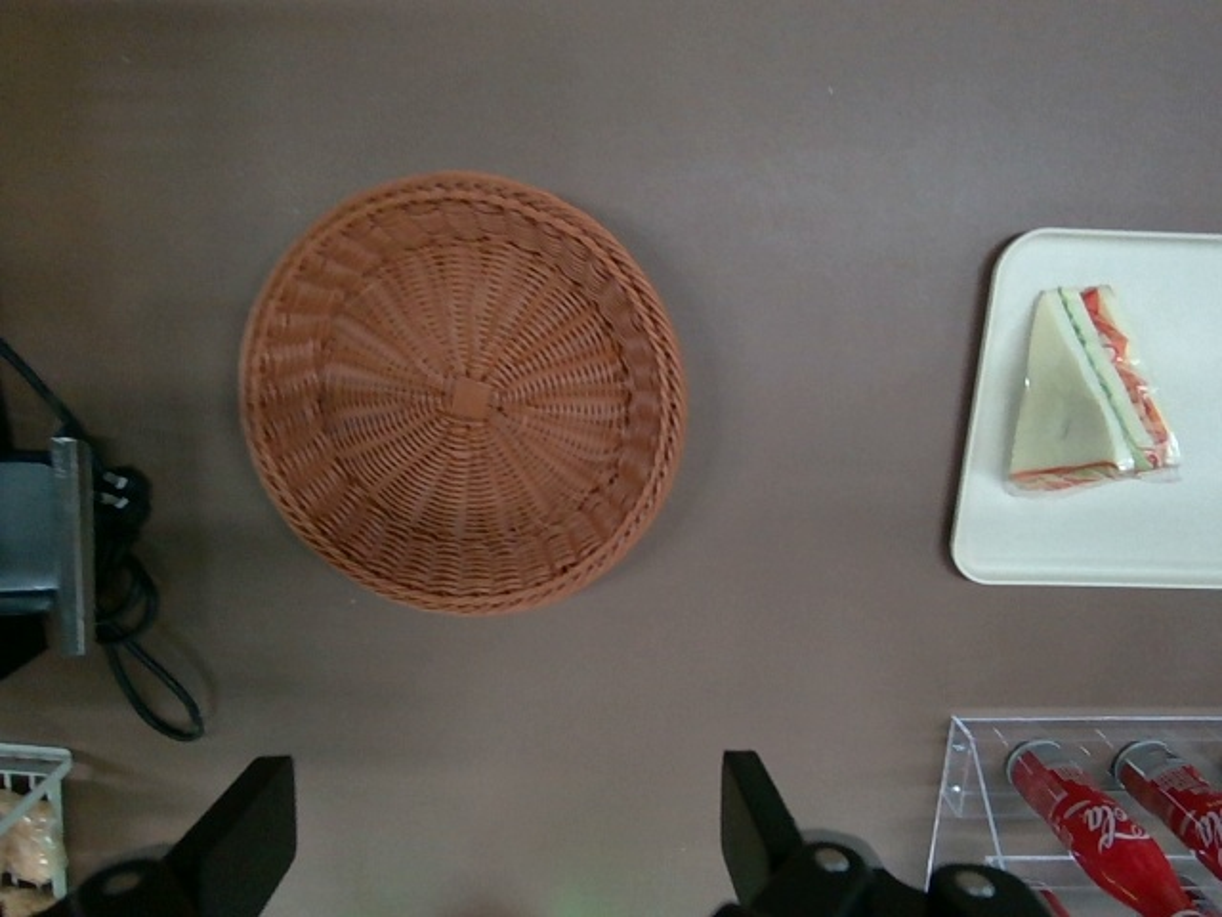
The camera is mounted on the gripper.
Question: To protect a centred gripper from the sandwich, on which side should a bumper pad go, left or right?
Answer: right

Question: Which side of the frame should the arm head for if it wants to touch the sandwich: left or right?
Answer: right

